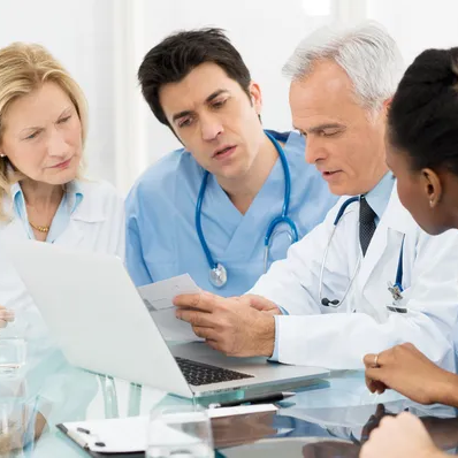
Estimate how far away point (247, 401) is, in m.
2.19
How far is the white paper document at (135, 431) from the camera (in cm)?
204.7
